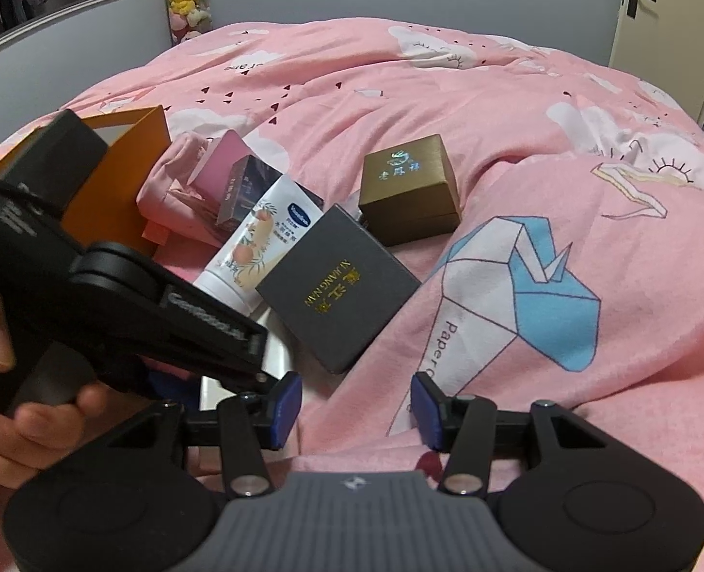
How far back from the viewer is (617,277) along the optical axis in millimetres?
116

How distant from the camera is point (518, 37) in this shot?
1.463 metres

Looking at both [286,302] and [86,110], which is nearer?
[286,302]

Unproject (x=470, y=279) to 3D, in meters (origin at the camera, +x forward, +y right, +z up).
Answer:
(0.173, 0.058, 0.003)

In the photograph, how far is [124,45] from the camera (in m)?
1.375

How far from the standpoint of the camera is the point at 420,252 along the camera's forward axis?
0.788 feet

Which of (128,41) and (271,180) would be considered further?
(128,41)

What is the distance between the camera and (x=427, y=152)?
231mm

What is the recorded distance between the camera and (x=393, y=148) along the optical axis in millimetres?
251

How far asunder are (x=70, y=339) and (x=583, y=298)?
21.3cm

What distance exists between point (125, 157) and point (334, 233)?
0.631ft

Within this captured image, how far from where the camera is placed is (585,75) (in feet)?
2.599

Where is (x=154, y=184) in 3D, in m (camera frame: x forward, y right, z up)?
(0.249, -0.155, 0.080)

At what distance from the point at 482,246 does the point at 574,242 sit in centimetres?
5.0

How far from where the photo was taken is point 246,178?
10.27 inches

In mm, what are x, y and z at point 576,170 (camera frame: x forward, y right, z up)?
(173, 129, 68)

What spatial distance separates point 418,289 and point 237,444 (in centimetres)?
14.2

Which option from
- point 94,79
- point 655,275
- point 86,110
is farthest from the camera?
point 94,79

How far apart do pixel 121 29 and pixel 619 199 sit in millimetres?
2272

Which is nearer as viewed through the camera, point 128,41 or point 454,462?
point 454,462

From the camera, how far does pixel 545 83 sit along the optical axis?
64.8 cm

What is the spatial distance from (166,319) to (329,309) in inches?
4.29

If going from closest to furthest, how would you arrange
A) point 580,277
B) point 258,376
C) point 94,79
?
point 580,277
point 258,376
point 94,79
